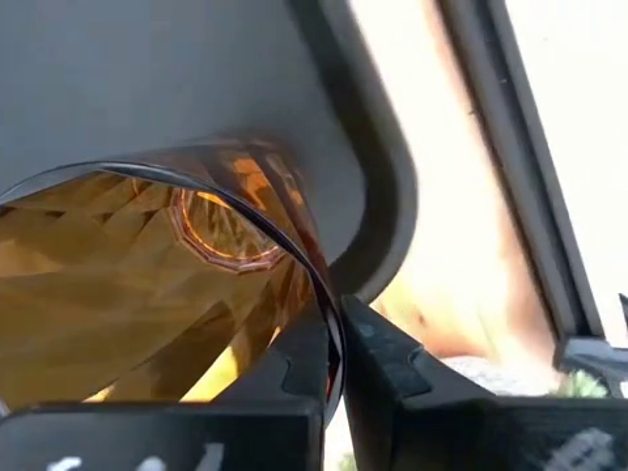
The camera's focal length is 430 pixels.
- Determine whether point column 233, row 71 or point column 284, row 338 is closer to the camera.
- Point column 284, row 338.
- Guess how far point column 340, row 224 is from the lens.
- Around 9.3 in.
- Work out how far point column 394, row 204 is from the camera's viewpoint.
- Around 9.2 in.
- How long would a straight line from point column 233, row 71 to point column 280, row 420 be?
- Around 7.8 in.
- checking depth order, point column 437, row 300 or point column 212, row 37 nearer the camera?
- Point column 212, row 37.
- I'd like to know the distance between point column 212, row 37 and point column 340, row 224.
- Around 4.5 in.
